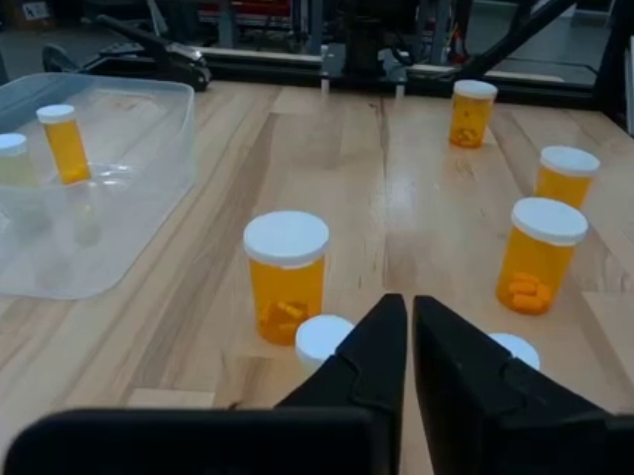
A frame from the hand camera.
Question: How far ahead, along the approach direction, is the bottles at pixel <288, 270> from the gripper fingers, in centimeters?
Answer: 13.5 centimeters.

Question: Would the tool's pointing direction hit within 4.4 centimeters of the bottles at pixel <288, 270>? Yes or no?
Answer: No.

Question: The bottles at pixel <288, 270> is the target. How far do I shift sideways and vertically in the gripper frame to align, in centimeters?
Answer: Left: 5.5 centimeters, then down: 4.6 centimeters.

